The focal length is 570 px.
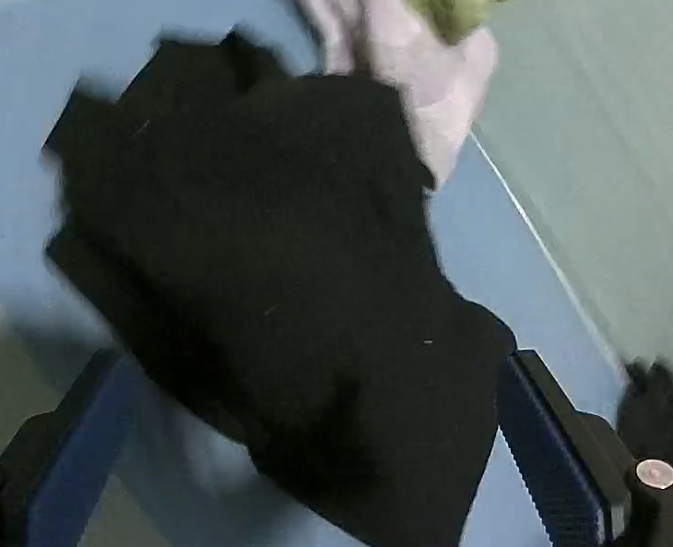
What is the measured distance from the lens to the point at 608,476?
76mm

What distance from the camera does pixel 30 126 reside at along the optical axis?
232 millimetres

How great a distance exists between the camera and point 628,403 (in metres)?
0.642

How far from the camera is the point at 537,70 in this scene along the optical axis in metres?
0.532

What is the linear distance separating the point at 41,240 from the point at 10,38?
0.115 metres

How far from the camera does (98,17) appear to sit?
11.45 inches

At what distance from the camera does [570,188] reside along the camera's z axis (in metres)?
0.578

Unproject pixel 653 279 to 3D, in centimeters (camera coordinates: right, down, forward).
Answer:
(37.3, 1.7, 59.6)

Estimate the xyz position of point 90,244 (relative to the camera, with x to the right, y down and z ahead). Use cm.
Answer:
(-10.3, -1.0, 22.4)

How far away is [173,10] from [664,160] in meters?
0.511

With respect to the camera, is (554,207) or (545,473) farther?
(554,207)

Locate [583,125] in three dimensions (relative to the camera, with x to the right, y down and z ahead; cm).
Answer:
(26.2, -14.9, 54.4)

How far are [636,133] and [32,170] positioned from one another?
560 mm

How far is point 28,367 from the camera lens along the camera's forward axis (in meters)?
0.190

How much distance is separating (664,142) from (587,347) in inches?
9.63

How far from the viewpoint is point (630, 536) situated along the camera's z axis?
68mm

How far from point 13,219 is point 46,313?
0.043 meters

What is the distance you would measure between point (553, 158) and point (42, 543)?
0.592 metres

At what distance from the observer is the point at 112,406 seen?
101 millimetres
